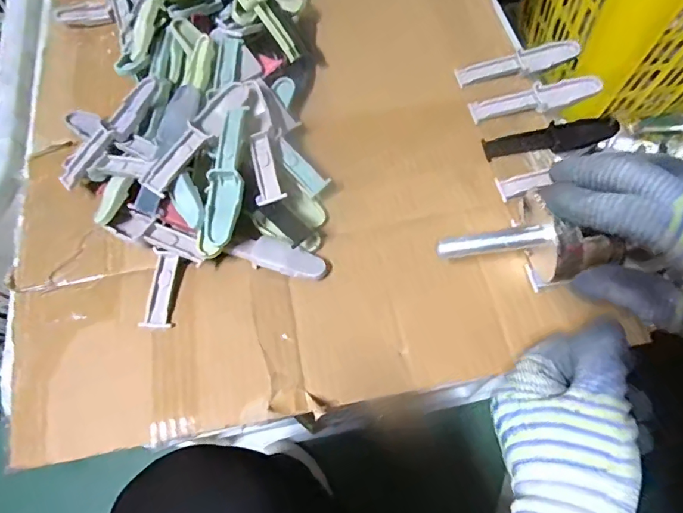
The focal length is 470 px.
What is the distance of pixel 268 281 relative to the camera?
1.081 feet

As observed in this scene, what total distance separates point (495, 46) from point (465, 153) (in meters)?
0.12

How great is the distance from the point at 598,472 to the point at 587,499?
0.53 inches

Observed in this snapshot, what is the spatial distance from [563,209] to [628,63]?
674 mm

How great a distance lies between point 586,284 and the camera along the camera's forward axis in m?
0.28

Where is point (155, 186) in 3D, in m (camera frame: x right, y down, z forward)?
(-0.130, -0.049, 0.326)

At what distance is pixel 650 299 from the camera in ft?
0.84

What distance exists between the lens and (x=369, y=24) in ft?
1.48

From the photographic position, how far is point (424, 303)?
0.32 m

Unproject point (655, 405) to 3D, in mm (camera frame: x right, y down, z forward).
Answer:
(234, 112, 349)

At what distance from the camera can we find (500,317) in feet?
1.04

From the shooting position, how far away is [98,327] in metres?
0.32

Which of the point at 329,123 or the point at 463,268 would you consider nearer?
the point at 463,268

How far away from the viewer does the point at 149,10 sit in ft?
1.25

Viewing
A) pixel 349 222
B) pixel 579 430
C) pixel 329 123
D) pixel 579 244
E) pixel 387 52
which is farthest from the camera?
pixel 387 52

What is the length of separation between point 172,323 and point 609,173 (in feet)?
0.93

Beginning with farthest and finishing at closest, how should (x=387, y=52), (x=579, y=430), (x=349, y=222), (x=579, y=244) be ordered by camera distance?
(x=387, y=52), (x=349, y=222), (x=579, y=244), (x=579, y=430)

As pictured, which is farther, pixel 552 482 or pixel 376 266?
pixel 376 266

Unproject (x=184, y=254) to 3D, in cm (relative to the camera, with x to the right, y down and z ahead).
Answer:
(-11.0, -0.1, 32.8)

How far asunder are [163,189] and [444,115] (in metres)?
0.23

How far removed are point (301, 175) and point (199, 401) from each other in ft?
0.57

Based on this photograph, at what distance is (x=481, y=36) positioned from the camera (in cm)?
42.6

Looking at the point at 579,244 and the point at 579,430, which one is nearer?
the point at 579,430
